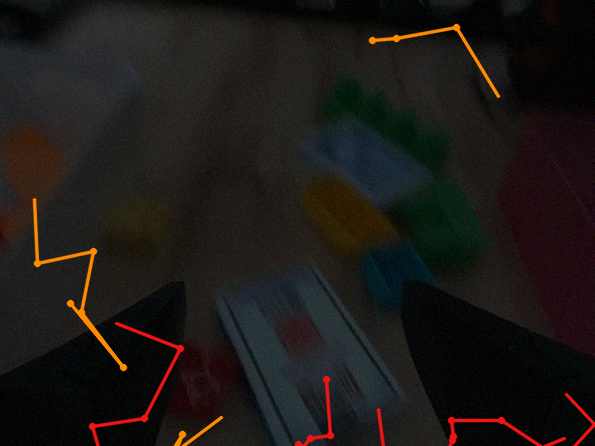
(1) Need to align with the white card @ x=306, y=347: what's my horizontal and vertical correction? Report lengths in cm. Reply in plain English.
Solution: Depth aside, aligning with the white card @ x=306, y=347 needs a move of 1.4 centimeters right and 7.6 centimeters down.
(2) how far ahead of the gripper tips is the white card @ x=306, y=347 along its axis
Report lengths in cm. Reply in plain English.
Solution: The forward distance from the fingertips along the approach axis to the white card @ x=306, y=347 is 7.9 centimeters.
